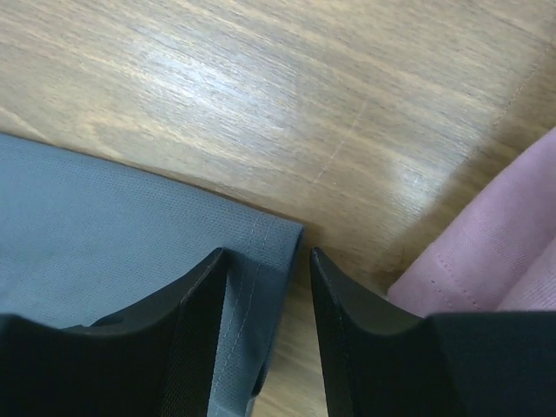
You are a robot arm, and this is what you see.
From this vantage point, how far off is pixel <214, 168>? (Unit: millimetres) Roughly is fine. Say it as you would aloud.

one hundred fifty-five millimetres

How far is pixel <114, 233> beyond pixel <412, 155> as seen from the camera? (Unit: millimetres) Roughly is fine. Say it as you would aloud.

thirty millimetres

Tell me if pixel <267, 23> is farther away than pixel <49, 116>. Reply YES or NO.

NO

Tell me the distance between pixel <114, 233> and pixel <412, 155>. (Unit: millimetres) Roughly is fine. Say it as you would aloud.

one hundred forty-two millimetres

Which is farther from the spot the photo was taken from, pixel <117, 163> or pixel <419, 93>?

pixel <117, 163>

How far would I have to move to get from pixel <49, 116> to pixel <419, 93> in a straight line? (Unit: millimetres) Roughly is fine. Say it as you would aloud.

one hundred seventy-three millimetres

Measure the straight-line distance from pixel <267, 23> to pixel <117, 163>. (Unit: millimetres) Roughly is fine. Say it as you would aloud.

ninety-four millimetres

